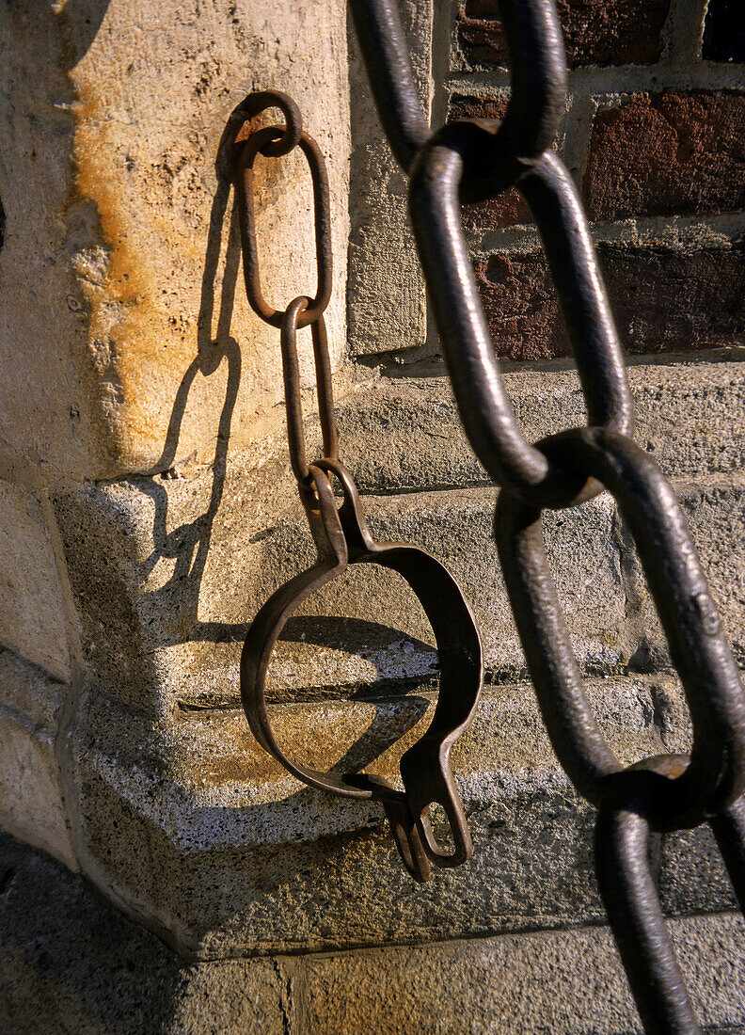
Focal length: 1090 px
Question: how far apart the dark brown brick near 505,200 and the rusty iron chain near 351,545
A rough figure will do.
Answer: approximately 9 inches

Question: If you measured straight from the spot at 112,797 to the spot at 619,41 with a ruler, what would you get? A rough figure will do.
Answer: approximately 18 inches

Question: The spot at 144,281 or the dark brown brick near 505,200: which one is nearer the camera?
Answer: the spot at 144,281

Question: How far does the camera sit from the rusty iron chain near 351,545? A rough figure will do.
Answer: approximately 19 inches

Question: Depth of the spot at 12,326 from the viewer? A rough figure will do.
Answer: approximately 19 inches

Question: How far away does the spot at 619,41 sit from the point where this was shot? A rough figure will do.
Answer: approximately 22 inches

